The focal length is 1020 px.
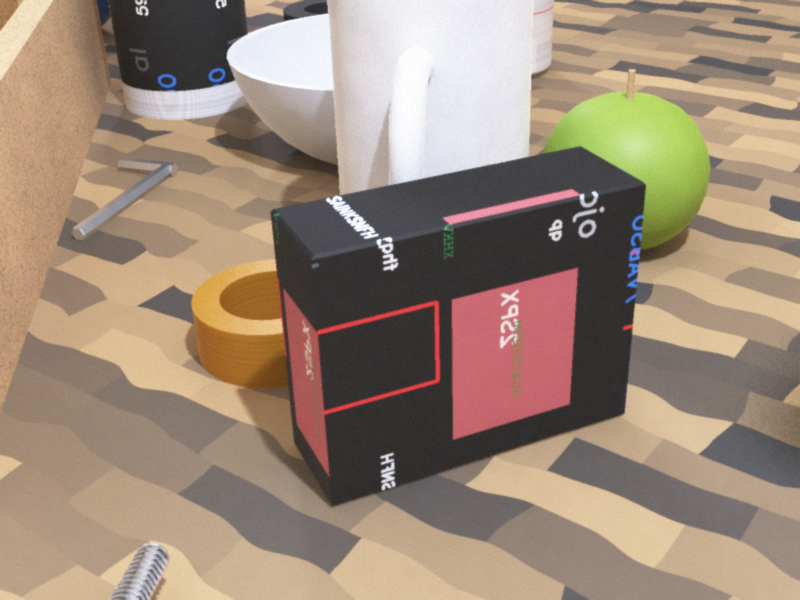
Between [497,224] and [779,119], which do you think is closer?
[497,224]

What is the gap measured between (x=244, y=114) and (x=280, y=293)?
0.961 ft

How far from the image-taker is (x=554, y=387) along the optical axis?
276 mm

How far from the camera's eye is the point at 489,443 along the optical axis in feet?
0.904

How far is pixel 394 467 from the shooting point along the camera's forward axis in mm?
265

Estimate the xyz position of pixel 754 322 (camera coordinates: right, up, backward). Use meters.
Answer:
(0.116, -0.007, -0.336)

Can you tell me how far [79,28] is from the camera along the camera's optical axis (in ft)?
1.650

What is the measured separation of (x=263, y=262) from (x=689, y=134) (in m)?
0.154

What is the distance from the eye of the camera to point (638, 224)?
0.862 feet

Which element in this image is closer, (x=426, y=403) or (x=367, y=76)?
(x=426, y=403)

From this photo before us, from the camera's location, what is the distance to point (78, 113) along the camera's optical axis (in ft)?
1.568

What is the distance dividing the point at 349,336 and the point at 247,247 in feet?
0.541

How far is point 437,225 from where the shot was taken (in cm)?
23.9

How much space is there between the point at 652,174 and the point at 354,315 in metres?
0.153

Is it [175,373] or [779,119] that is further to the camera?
[779,119]

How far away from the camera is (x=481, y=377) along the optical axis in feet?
0.865

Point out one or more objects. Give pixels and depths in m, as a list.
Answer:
- box [456, 315]: 0.251 m

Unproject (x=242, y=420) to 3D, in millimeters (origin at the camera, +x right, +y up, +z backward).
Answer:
(-46, -35, -297)
